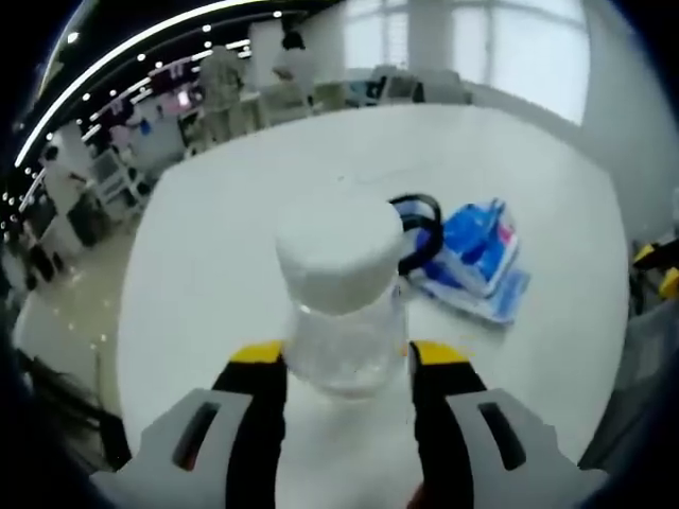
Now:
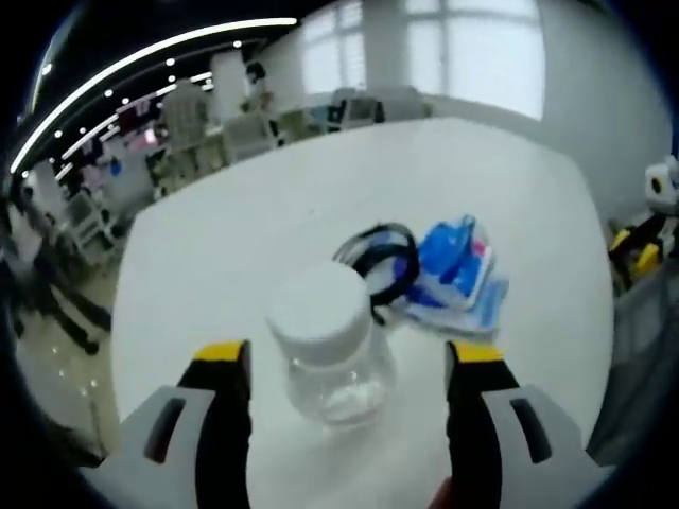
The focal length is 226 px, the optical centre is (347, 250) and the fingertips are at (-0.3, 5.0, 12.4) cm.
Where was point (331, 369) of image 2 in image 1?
[337, 319]
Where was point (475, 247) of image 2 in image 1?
[501, 233]
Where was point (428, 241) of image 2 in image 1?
[454, 219]
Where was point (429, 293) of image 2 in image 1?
[448, 271]
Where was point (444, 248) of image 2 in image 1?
[469, 228]
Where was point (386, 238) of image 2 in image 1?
[413, 208]
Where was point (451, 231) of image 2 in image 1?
[479, 213]
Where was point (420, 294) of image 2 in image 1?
[439, 272]
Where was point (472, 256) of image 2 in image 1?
[498, 240]
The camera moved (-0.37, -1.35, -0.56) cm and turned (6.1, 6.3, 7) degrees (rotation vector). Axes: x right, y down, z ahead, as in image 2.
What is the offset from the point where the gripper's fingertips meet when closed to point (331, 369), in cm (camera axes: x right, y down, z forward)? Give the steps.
Same point in image 1: (337, 319)
Lens distortion: too large to triangulate
Depth: about 9.3 cm
Right of the camera: about -0.7 cm
Down from the camera: about 5.4 cm
From the fingertips = (right, down, depth) - fingertips = (-0.7, 5.4, 9.3) - (-0.3, 5.0, 12.4) = (-0.4, 0.4, -3.1) cm
If I closed now, would that point be between the fingertips? maybe
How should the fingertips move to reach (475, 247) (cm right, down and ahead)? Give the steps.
Same point in image 1: (501, 233)
Lens distortion: too large to triangulate
Depth: about 29.8 cm
Right of the camera: about 19.1 cm
Down from the camera: about -0.5 cm
From the fingertips = (right, down, depth) - fingertips = (19.1, -0.5, 29.8) - (-0.3, 5.0, 12.4) = (19.4, -5.5, 17.4) cm
If I closed now, would that point be between the fingertips? no
